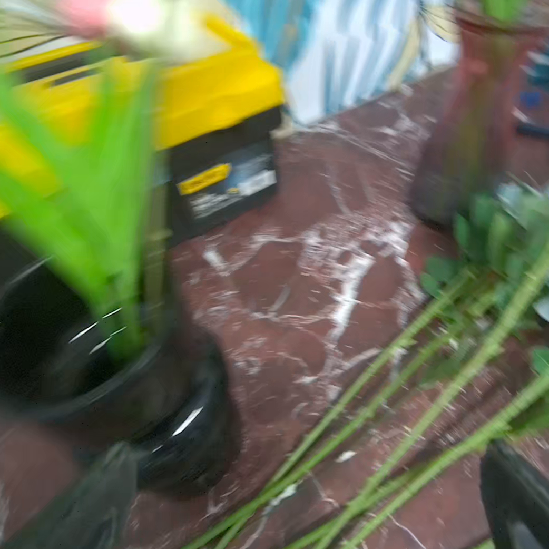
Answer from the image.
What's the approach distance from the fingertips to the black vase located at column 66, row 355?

Roughly 9.1 cm.

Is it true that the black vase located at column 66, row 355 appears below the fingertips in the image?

No.

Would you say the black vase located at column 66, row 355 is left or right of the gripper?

For the black vase located at column 66, row 355, it's left.

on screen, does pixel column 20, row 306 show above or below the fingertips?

Pixel column 20, row 306 appears above the fingertips in the picture.

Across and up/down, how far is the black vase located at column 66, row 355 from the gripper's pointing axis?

Shift 13.6 cm left and 4.9 cm down.

